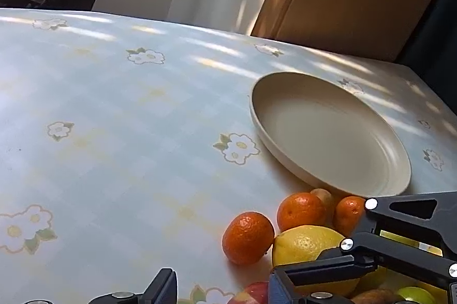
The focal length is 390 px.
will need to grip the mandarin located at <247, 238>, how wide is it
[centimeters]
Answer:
Roughly 4.0 cm
